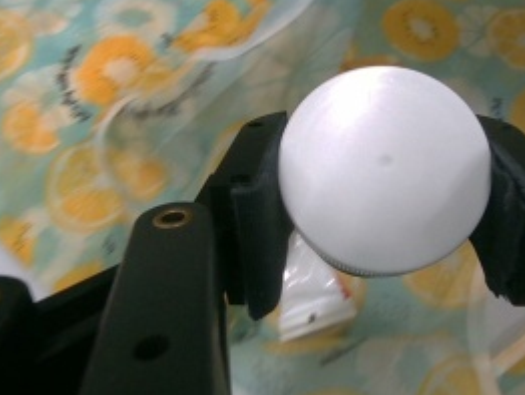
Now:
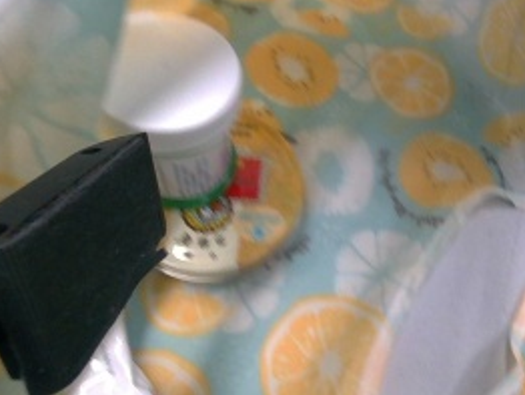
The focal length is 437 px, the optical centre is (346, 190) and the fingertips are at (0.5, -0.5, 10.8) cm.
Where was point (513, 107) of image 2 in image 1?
out of view
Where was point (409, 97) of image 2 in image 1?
[521, 53]
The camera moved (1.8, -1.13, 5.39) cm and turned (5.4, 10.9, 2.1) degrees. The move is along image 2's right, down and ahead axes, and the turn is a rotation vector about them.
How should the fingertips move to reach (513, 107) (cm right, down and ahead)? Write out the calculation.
Match in image 1: out of view, so can't triangulate
Estimated depth ≈ 23.0 cm
Right of the camera = (x - centre x) * depth / focal length = (513 - 346) * 23.0 / 437 = 8.8 cm
Down from the camera = (y - centre y) * depth / focal length = (107 - 190) * 23.0 / 437 = -4.4 cm
From the fingertips = (right, down, depth) - fingertips = (8.8, -4.4, 23.0) - (0.5, -0.5, 10.8) = (8.3, -3.9, 12.2) cm
Would closing now pinch that exact spot? no
